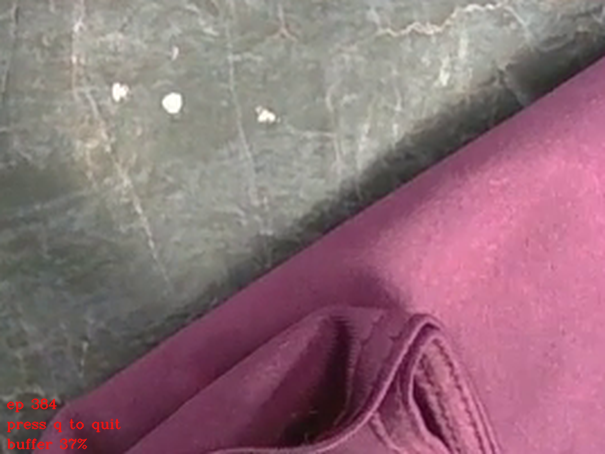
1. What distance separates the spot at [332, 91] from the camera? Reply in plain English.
Relative to the camera, the spot at [332, 91] sits at a depth of 14 centimetres.
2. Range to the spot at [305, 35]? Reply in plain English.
Measured from the camera, the spot at [305, 35] is 14 centimetres away.
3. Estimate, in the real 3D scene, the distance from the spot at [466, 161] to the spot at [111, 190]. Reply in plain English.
The estimated distance from the spot at [111, 190] to the spot at [466, 161] is 6 centimetres.
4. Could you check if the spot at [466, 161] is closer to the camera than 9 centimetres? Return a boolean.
false
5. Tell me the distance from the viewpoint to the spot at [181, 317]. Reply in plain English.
The spot at [181, 317] is at a depth of 14 centimetres.
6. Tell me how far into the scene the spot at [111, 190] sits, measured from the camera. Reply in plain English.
Measured from the camera, the spot at [111, 190] is 13 centimetres away.
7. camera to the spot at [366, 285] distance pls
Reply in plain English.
The range from the camera to the spot at [366, 285] is 15 centimetres.
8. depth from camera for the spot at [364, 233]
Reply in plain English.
The spot at [364, 233] lies at roughly 15 centimetres from the camera.
